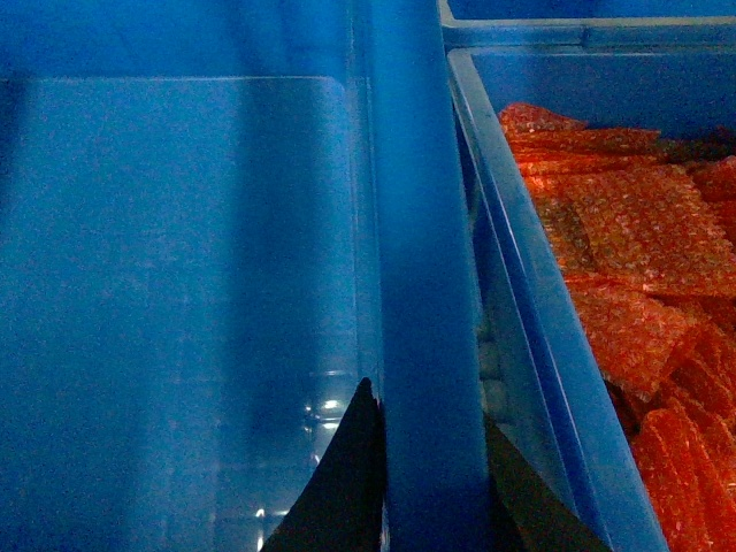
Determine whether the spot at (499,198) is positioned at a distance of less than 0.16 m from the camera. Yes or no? no
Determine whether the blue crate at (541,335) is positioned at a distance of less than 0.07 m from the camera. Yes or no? no
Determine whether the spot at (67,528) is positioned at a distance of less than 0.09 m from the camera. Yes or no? no
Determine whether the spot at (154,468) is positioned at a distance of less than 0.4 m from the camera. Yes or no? yes
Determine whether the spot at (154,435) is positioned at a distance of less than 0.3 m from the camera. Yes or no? yes
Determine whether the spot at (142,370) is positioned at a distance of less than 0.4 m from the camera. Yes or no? yes
